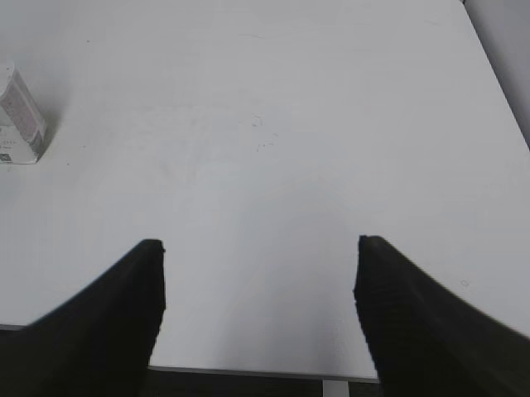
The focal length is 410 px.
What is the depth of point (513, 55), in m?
0.574
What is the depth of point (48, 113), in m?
0.480
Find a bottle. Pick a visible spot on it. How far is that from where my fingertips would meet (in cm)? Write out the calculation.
Where the fingertips would meet: pixel (263, 268), depth ≈ 12.1 cm
Bottle: pixel (18, 116), depth ≈ 39.3 cm
Ahead = object depth - fingertip depth = 39.3 - 12.1 = 27.2 cm
Right of the fingertips ≈ -23.7 cm
Down from the fingertips ≈ -9.0 cm
Total distance = √(ahead² + right² + down²) = √(27.2² + (-23.7)² + (-9.0)²) = 37.2 cm
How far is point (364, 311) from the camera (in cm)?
11.4
